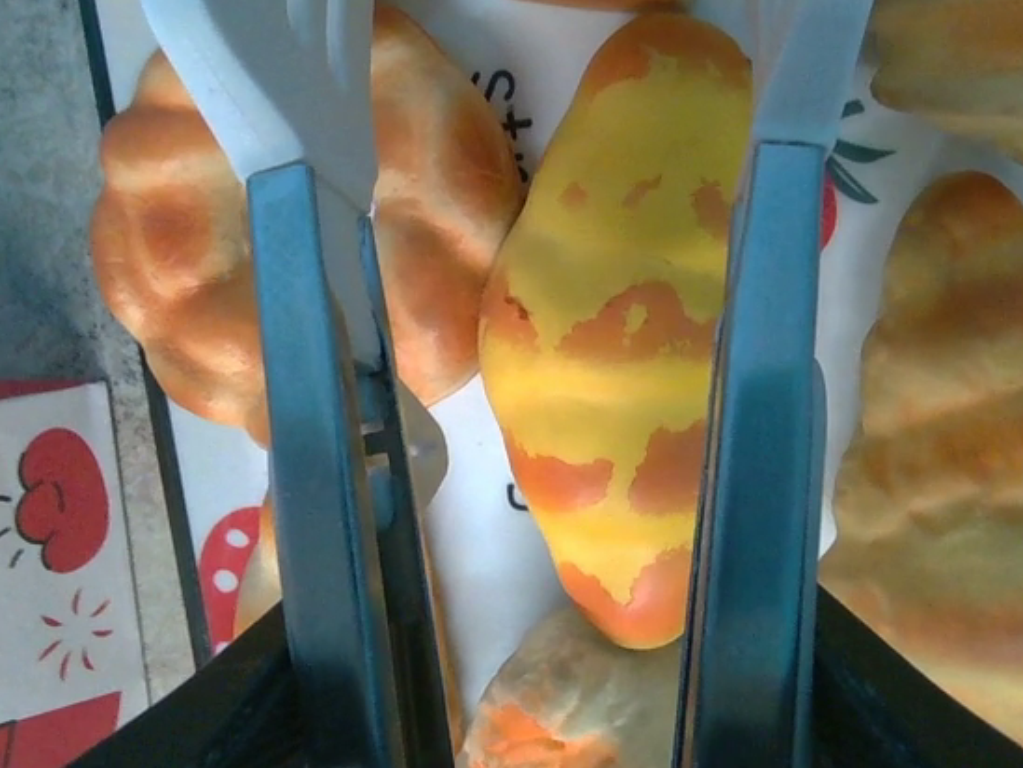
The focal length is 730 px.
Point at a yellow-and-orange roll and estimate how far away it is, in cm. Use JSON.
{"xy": [628, 375], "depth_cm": 13.2}
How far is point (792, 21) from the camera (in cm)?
6.2
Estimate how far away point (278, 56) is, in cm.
7.3
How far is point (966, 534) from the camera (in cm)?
11.6
